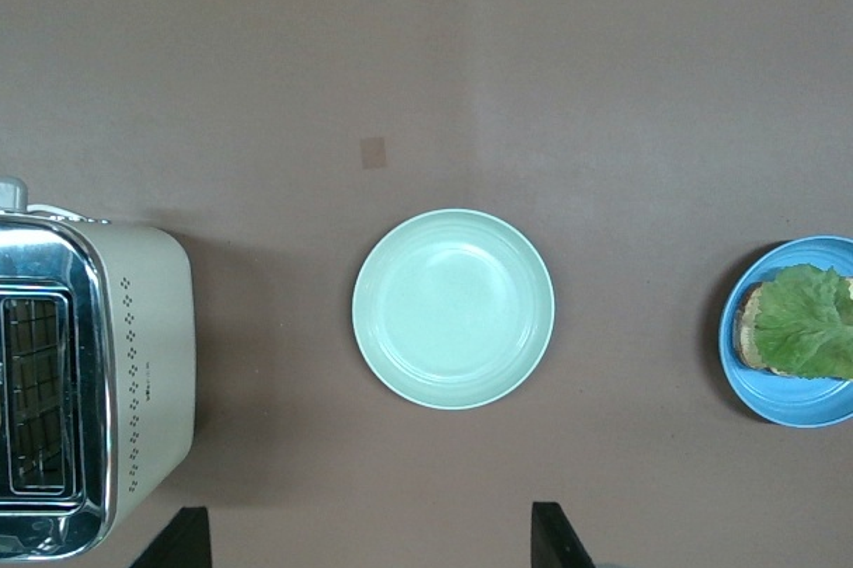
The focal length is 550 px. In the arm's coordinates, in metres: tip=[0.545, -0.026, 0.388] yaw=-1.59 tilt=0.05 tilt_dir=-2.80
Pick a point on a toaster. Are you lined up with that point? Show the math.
Toaster: at (145, 348)
Where the gripper would land: (392, 323)
Offset right in the picture ≈ -0.193 m
Offset up in the picture ≈ 0.002 m
Picture right, in the arm's axes = (cos(yaw), sin(yaw)) = (cos(-1.59), sin(-1.59)) = (-0.019, -1.000)
Picture up, in the arm's axes = (-sin(yaw), cos(yaw)) = (1.000, -0.019)
Move = offset right · picture right + offset up · picture up = -0.193 · (-0.019, -1.000) + 0.002 · (1.000, -0.019) = (0.006, 0.193) m
New position = tip + move = (0.545, -0.026) + (0.006, 0.193) = (0.551, 0.167) m
Length of the move = √(0.006² + 0.193²) = 0.193 m
Lined up (within 0.02 m)? 0.193 ≥ 0.02, so no
